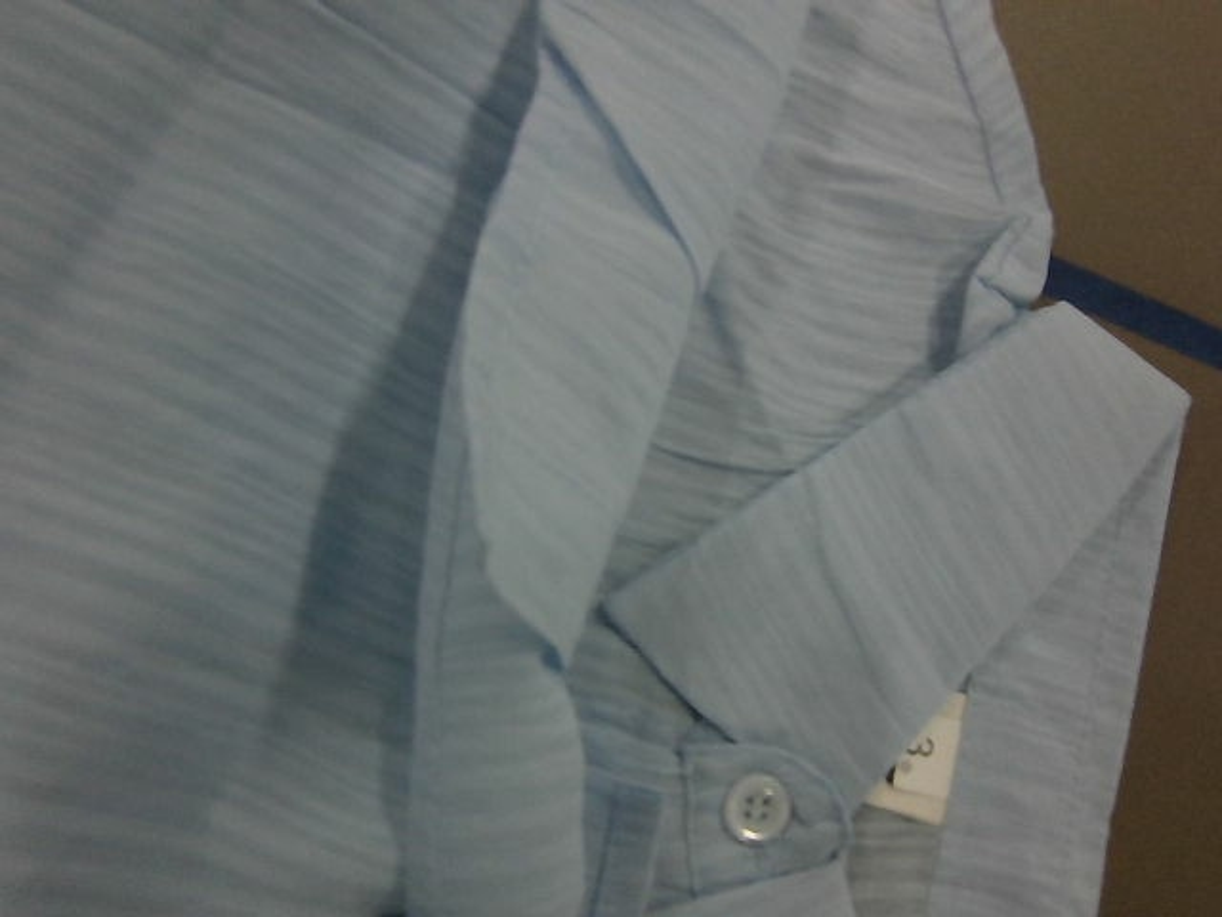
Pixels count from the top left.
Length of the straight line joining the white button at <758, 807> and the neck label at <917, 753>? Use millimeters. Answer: ~35 mm
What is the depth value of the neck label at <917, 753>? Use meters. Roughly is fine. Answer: ~0.17 m
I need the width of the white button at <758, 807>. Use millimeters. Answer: ~13 mm
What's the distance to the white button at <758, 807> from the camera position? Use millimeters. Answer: ~161 mm
